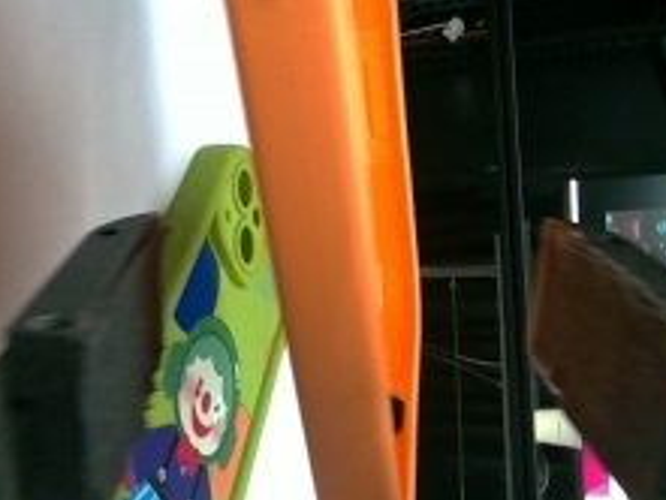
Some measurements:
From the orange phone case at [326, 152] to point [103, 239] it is 3.6 cm.
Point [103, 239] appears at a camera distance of 8.8 cm.
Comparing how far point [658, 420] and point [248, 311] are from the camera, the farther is point [248, 311].
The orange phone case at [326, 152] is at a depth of 7.2 cm.
